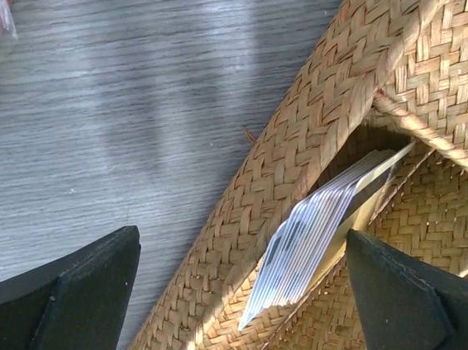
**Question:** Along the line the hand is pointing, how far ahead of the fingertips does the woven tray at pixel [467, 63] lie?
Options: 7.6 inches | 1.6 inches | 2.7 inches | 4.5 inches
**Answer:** 2.7 inches

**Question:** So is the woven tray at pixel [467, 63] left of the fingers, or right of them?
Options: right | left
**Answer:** right

